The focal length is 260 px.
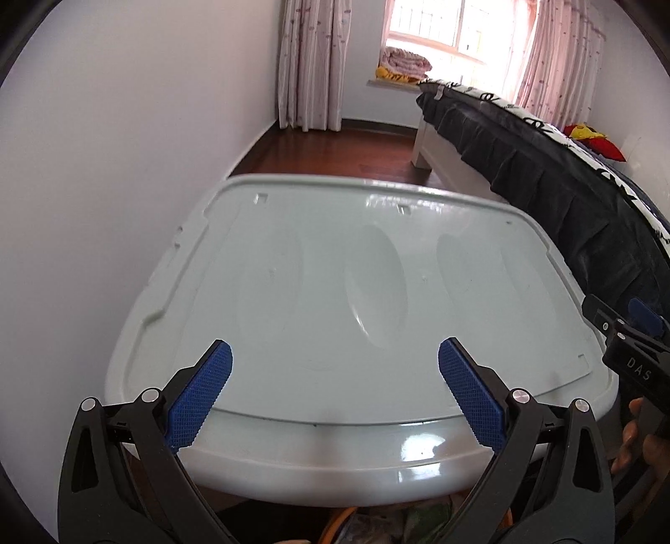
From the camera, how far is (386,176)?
1320mm

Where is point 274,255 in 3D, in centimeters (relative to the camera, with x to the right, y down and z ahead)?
(-7.5, -2.0, 29.9)

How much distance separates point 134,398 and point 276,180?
1.251ft

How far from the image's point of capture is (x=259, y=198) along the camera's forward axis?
15.02 inches

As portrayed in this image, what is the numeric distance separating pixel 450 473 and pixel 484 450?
3.9 centimetres

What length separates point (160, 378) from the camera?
176mm

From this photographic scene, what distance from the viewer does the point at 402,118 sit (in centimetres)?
184.8

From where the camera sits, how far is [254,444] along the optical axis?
156 millimetres

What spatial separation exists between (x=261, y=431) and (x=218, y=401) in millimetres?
43

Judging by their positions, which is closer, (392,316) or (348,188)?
(392,316)

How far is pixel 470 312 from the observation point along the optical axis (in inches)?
10.42

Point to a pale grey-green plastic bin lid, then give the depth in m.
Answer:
(344, 293), 0.270 m

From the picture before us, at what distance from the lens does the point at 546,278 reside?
0.32 metres

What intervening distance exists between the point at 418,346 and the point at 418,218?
0.22 m

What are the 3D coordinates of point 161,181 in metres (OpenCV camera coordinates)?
(-0.475, -0.246, 0.540)

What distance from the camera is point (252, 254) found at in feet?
0.98

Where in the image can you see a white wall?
(105, 188)

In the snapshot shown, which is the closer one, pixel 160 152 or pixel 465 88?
pixel 160 152
